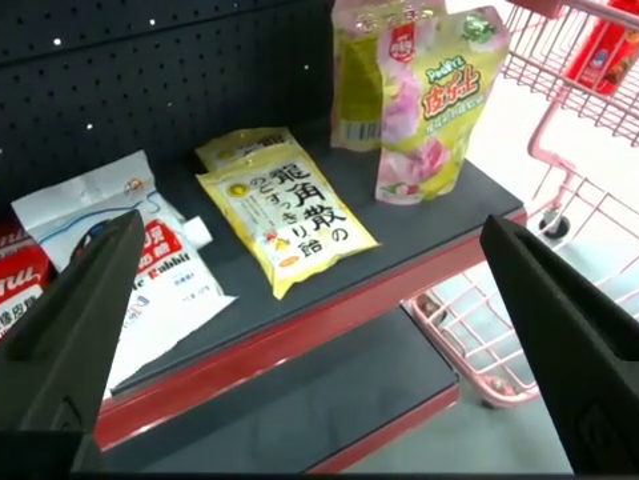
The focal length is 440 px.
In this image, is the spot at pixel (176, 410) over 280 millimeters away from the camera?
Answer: yes
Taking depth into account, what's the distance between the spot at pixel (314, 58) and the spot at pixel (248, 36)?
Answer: I'd say 105 millimeters.
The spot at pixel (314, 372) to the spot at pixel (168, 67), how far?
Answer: I'd say 570 millimeters.
